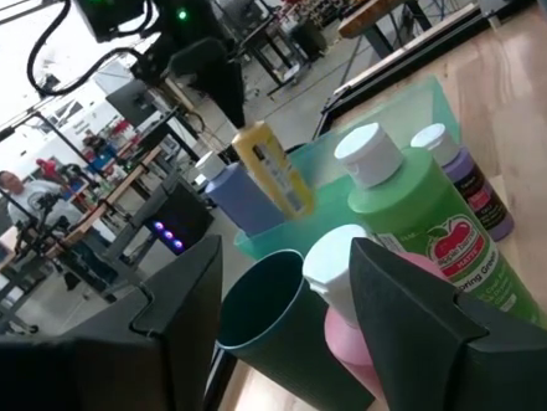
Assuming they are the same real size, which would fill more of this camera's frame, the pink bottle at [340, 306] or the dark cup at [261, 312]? The pink bottle
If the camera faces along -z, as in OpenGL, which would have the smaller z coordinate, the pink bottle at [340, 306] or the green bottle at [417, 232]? The green bottle
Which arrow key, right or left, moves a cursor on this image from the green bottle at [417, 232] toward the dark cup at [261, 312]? Left
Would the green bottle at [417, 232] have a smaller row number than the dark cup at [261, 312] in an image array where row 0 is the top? Yes
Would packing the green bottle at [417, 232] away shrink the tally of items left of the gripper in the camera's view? No
